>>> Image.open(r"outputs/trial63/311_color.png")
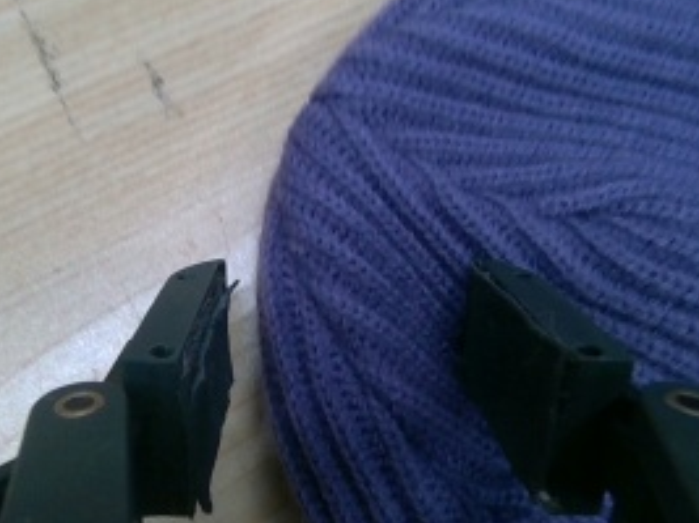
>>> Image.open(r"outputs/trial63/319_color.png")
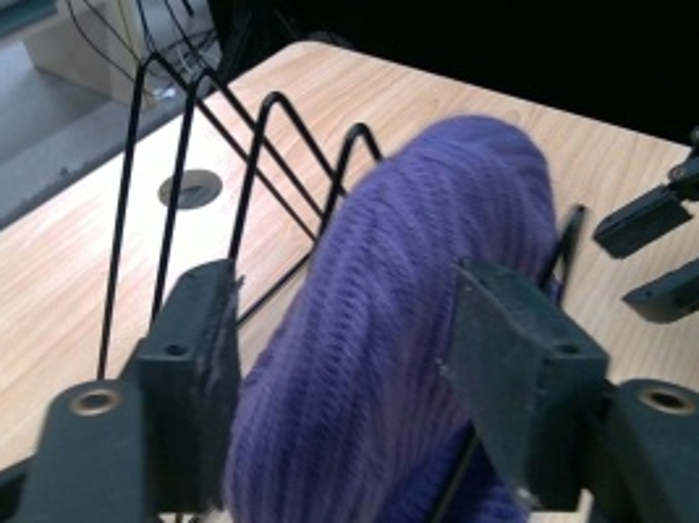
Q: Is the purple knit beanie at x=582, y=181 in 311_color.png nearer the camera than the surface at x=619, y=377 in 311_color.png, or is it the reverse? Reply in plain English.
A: Of the surface at x=619, y=377 in 311_color.png and the purple knit beanie at x=582, y=181 in 311_color.png, the one nearer the lens is the surface at x=619, y=377 in 311_color.png.
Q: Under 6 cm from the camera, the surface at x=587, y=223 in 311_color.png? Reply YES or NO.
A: NO
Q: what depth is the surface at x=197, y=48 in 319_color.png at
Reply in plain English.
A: The surface at x=197, y=48 in 319_color.png lies at roughly 179.8 cm from the camera.
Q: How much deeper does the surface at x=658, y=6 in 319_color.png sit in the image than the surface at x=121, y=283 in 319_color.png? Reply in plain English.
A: Relative to the camera, the surface at x=658, y=6 in 319_color.png is deeper than the surface at x=121, y=283 in 319_color.png by 75.4 cm.
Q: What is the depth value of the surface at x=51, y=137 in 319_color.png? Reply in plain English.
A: The range from the camera to the surface at x=51, y=137 in 319_color.png is 148.4 cm.
